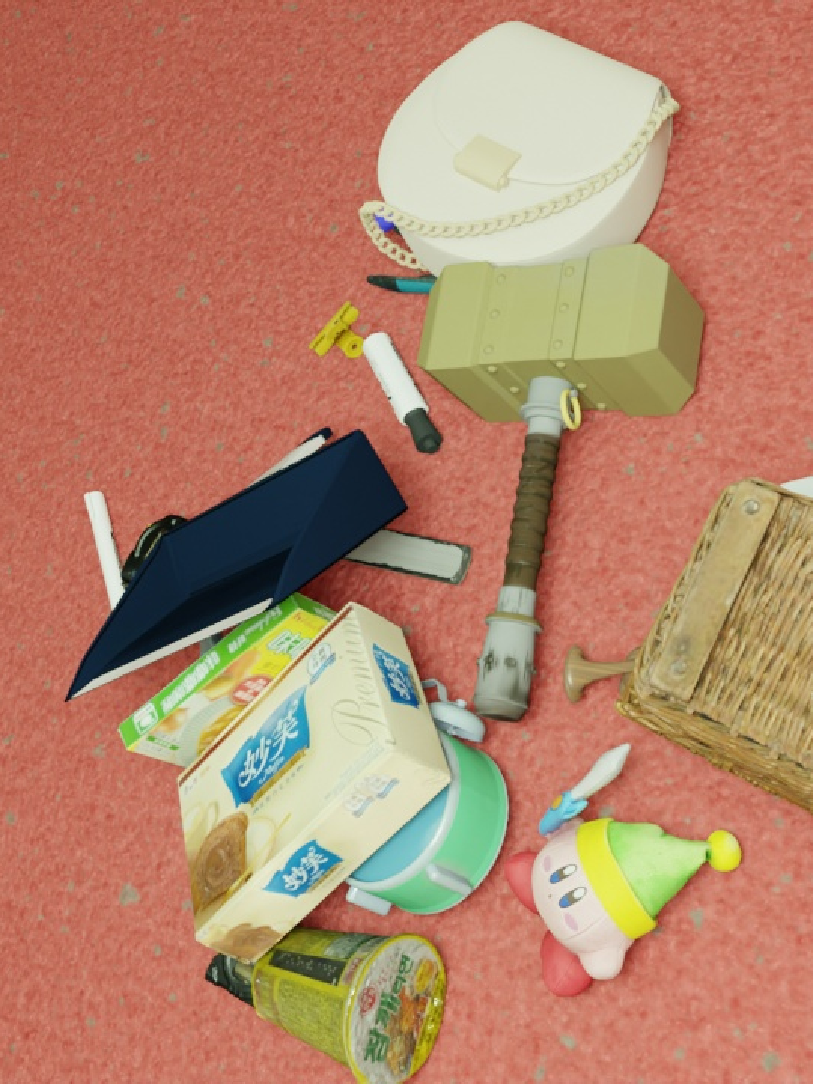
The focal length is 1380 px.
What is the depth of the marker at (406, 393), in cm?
112.0
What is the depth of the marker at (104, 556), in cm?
123.6
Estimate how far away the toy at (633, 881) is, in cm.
87.7
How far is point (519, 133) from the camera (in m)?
1.03
